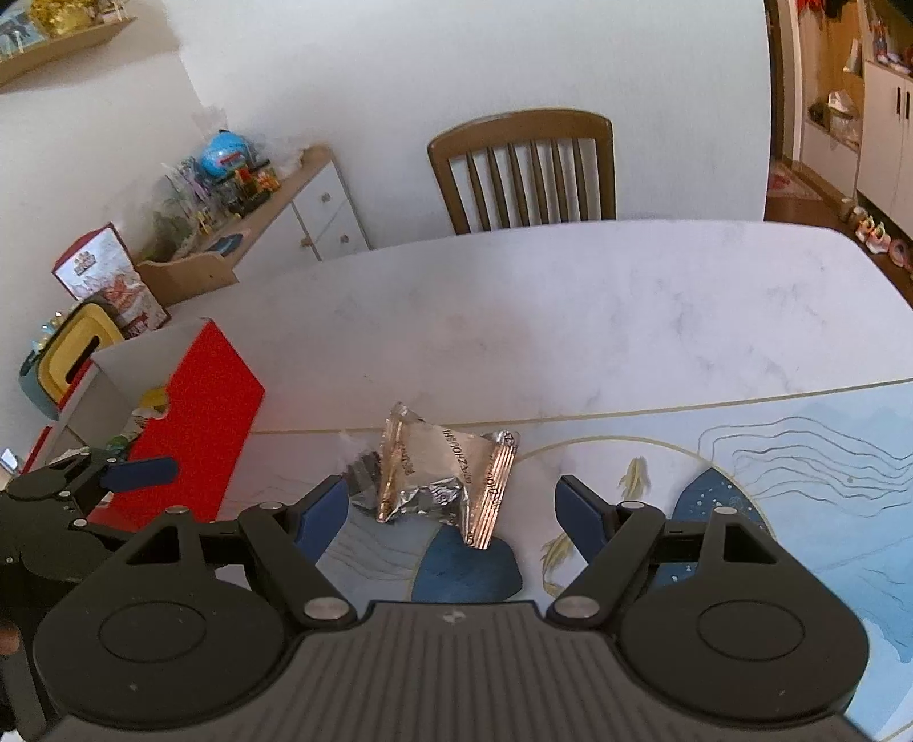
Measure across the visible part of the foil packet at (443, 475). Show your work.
Physical size: about 8.5 cm
Endpoints: (380, 459), (503, 492)
Size in pixels = sqrt((503 - 380)^2 + (492 - 459)^2) = 127 px
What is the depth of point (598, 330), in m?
0.367
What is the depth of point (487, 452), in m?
0.291
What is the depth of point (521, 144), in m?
0.925
